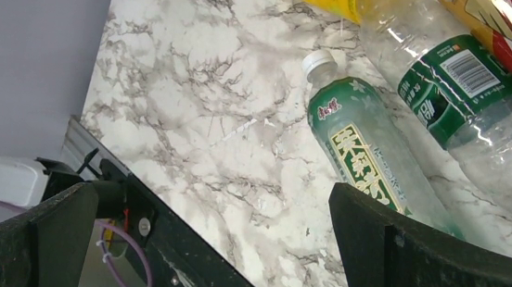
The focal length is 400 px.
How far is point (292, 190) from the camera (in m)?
0.43
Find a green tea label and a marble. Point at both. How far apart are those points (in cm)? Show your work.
Green tea label: pixel (456, 81), depth ≈ 26.3 cm
Marble: pixel (195, 106), depth ≈ 56.1 cm
Offset in the image plane ≈ 19.8 cm
Depth offset = 56.1 - 26.3 = 29.8 cm
Distance = √(offset in the image plane² + depth offset²) = √(19.8² + 29.8²) = 35.8 cm
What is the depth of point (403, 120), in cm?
34.9
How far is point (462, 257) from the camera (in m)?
0.08
